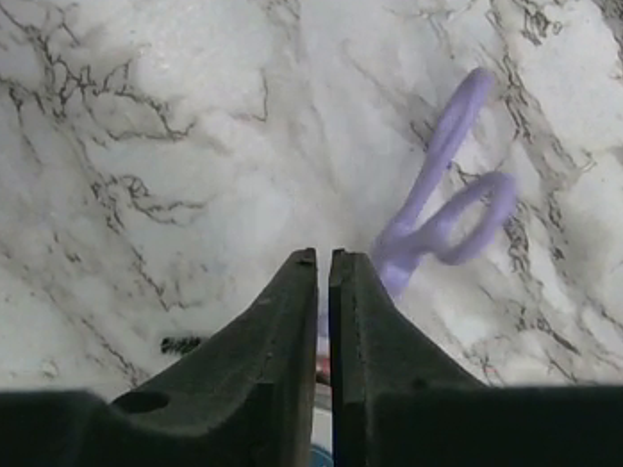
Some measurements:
**Does the spot at (x=229, y=357) or the spot at (x=161, y=213) sit farther from the camera?**
the spot at (x=161, y=213)

**Estimate the camera's range to the spot at (x=407, y=88).**
24.1 centimeters

**How much distance lies between the spot at (x=154, y=346) and the spot at (x=407, y=88), point to point?**
12.2 centimeters

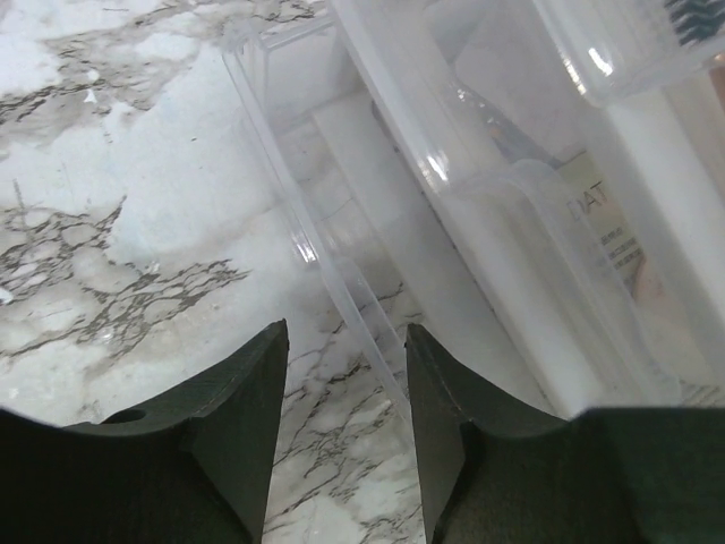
**Estimate the camera's range to the spot at (x=701, y=473).**
3.1 centimeters

**How much distance lies between the spot at (x=225, y=82) and the spot at (x=139, y=195), point to point?**
6.3 centimeters

